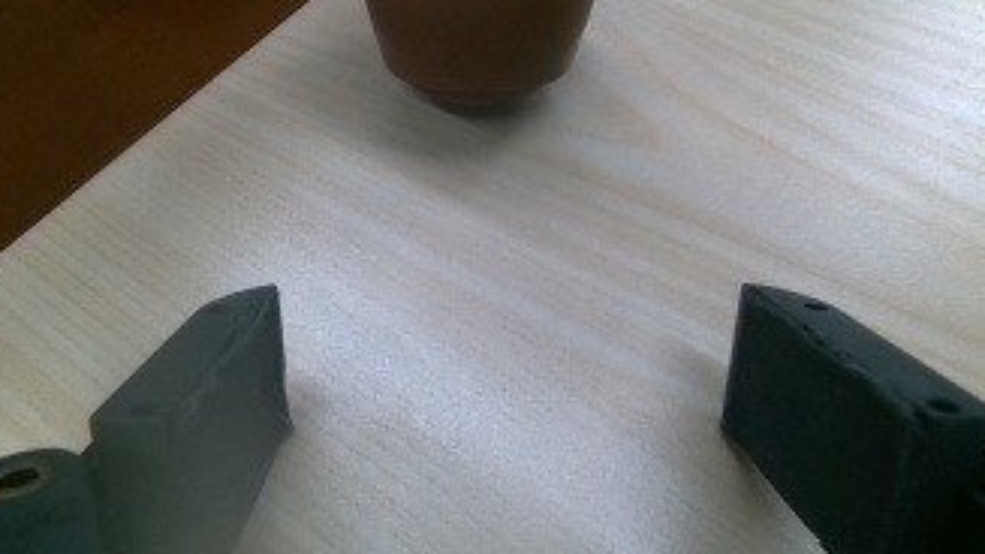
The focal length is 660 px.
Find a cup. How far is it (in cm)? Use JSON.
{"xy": [483, 10], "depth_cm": 10.7}
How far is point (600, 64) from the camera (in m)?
0.144
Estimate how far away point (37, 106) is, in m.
0.111
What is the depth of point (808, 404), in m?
0.074
